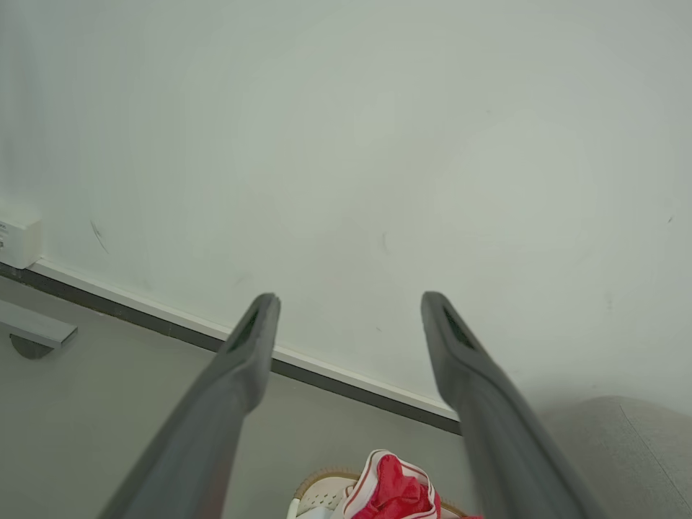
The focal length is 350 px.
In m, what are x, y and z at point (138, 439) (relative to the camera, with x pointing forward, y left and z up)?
(0.519, 0.322, -0.279)

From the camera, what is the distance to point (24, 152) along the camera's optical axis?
549 millimetres

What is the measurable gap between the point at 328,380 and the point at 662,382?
0.703 meters

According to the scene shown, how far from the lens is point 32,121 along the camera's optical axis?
526mm

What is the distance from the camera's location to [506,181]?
54.2 centimetres

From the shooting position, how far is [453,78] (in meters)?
0.485

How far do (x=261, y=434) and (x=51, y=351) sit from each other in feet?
1.272

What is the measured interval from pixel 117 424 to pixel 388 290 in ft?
1.619

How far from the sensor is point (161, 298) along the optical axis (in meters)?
0.668

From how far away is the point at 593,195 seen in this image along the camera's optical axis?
0.544 metres

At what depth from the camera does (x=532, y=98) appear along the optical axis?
19.30 inches

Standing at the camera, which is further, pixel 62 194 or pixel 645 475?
pixel 62 194

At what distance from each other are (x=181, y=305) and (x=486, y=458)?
705mm

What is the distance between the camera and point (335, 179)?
553 millimetres

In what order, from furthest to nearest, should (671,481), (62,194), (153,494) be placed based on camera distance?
(62,194) > (671,481) > (153,494)

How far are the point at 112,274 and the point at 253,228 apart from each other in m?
0.299

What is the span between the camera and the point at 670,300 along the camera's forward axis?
0.619 m

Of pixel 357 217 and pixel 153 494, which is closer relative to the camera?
pixel 153 494

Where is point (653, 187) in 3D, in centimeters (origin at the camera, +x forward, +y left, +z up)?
(53.4, -47.3, 11.2)

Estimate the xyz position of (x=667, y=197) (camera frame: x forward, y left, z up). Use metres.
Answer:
(0.539, -0.501, 0.097)

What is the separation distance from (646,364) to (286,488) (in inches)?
29.00

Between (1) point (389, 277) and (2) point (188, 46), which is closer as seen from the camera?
(2) point (188, 46)

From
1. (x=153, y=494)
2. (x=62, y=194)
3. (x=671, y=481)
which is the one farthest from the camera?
(x=62, y=194)
